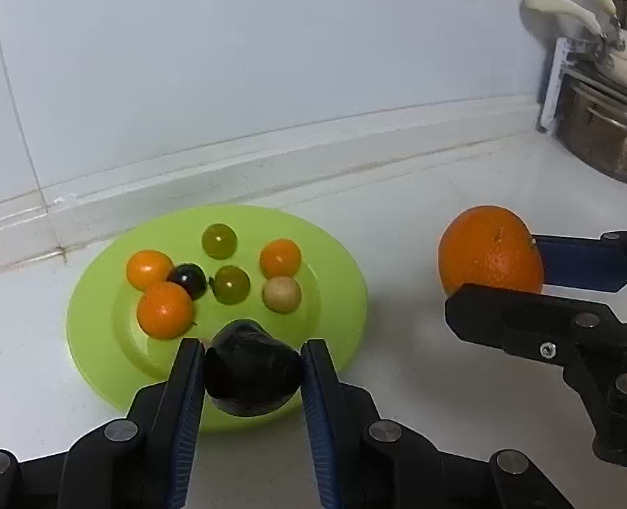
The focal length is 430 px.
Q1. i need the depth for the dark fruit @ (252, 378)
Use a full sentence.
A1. The dark fruit @ (252, 378) has a depth from the camera of 106 millimeters.

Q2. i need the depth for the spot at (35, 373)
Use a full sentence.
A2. The spot at (35, 373) has a depth from the camera of 248 millimeters.

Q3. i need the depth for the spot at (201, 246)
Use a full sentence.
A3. The spot at (201, 246) has a depth from the camera of 350 millimeters.

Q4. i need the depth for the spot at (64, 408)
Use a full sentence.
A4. The spot at (64, 408) has a depth from the camera of 231 millimeters.

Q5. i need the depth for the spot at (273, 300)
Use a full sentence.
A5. The spot at (273, 300) has a depth from the camera of 293 millimeters.

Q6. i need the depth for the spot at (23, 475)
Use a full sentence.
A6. The spot at (23, 475) has a depth from the camera of 60 millimeters.

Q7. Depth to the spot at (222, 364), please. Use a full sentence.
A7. From the lens, the spot at (222, 364) is about 108 millimeters away.

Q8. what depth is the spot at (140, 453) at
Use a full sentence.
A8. The picture puts the spot at (140, 453) at a depth of 70 millimeters.

